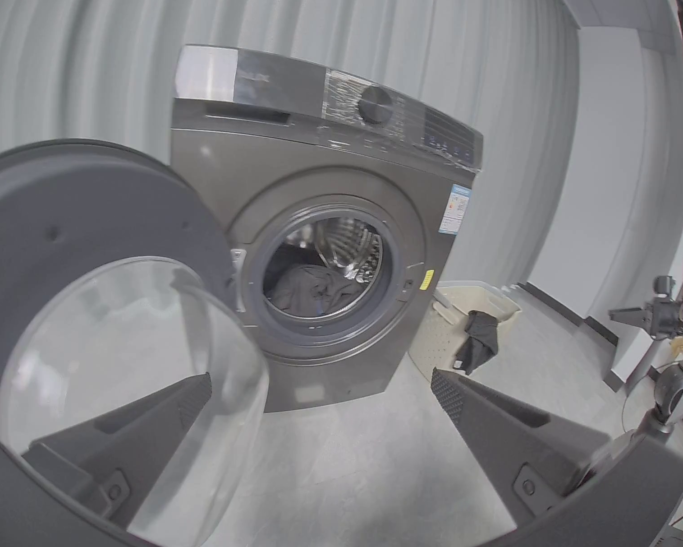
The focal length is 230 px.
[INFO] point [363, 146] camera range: 34.6 centimeters
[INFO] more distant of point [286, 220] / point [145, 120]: Point [145, 120]
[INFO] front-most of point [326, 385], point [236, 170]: Point [236, 170]
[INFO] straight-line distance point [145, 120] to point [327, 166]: 73.3 centimeters
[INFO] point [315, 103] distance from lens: 28.3 centimeters
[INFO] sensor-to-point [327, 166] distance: 35.0 centimeters
